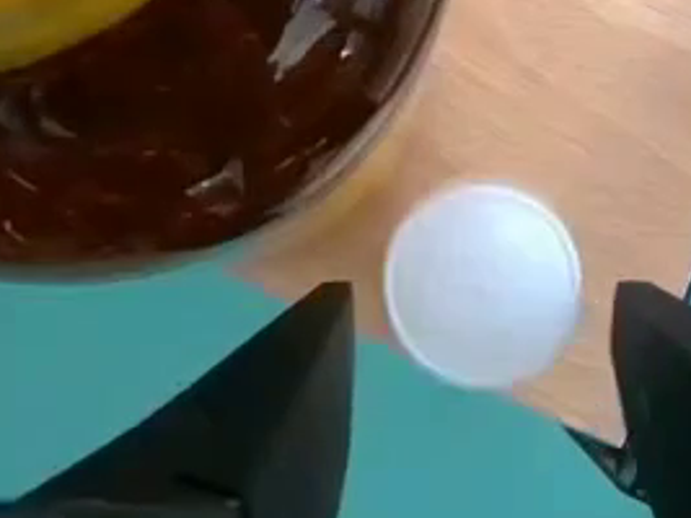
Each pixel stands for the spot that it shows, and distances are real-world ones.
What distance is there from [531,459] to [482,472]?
19mm

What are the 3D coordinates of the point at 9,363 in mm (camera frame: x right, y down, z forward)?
(-121, 37, 323)

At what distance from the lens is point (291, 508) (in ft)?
0.24

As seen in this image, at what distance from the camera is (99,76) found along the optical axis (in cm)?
6.8

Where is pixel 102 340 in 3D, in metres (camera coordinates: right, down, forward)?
(-0.088, 0.029, 0.321)

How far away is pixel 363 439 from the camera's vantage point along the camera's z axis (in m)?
0.31

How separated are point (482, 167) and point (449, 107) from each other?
0.045 ft

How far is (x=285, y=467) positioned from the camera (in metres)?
0.07

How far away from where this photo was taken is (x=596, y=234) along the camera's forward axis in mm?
164

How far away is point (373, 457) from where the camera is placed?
313 millimetres

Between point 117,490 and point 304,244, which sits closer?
point 117,490

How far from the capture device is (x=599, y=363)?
16.6 cm

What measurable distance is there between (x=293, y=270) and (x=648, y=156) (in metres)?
0.07

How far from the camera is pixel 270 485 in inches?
2.58

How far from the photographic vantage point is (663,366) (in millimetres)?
88

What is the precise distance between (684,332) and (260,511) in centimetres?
4.9

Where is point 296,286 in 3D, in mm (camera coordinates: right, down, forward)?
(-9, 5, 171)

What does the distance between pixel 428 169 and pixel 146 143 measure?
10.0 centimetres

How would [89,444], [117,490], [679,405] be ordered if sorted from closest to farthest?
[117,490] < [679,405] < [89,444]

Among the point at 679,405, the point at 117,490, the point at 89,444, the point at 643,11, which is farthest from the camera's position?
the point at 89,444

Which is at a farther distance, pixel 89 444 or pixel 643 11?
pixel 89 444

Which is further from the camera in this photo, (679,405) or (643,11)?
(643,11)
